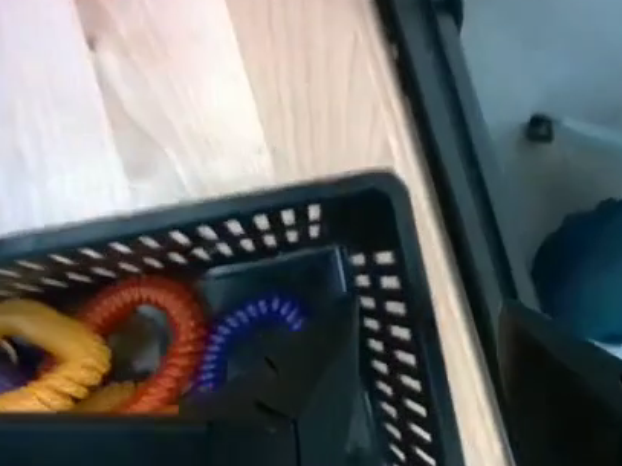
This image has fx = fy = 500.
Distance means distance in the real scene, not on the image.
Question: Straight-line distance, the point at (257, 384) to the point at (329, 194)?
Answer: 6.6 cm.

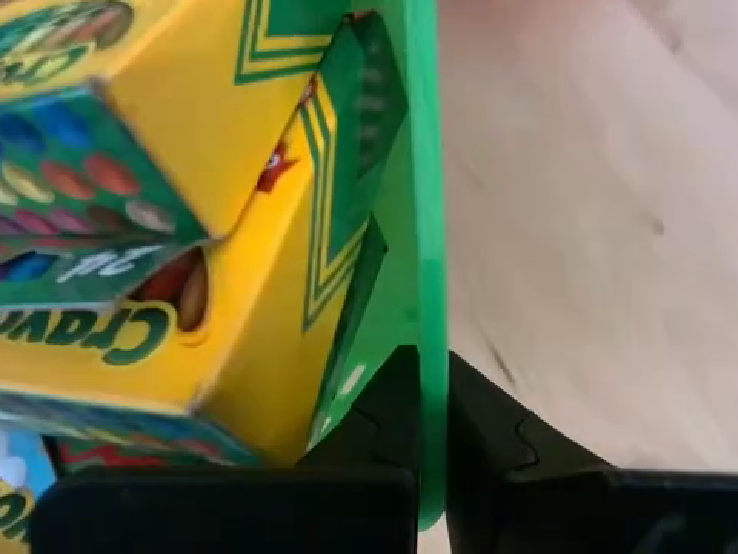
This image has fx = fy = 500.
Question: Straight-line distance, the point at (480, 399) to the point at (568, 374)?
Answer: 16.6 cm.

